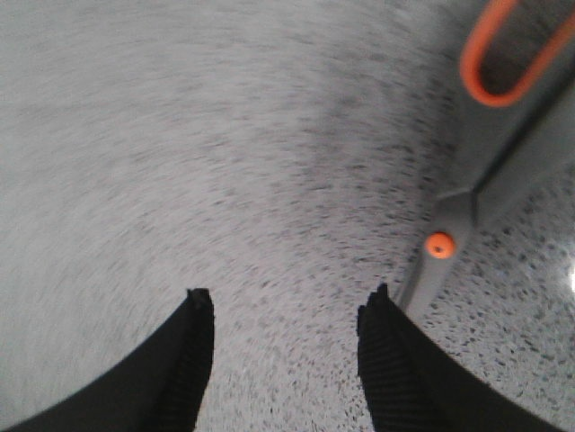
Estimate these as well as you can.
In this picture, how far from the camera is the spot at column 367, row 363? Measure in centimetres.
11
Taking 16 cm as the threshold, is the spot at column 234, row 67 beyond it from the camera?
Yep
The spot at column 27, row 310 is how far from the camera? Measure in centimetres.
42
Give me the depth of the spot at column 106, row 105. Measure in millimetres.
286
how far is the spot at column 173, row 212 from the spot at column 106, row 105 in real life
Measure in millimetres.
84
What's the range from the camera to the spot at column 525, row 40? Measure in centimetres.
15
